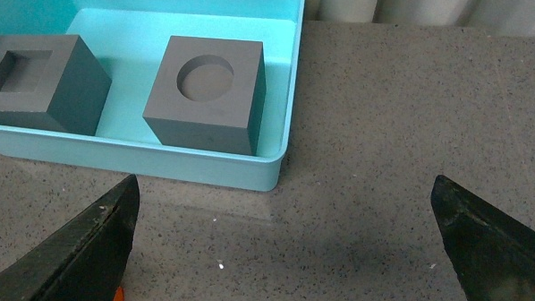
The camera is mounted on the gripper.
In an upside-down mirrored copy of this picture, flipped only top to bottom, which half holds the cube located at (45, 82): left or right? left
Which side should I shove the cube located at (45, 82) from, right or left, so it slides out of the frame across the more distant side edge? left
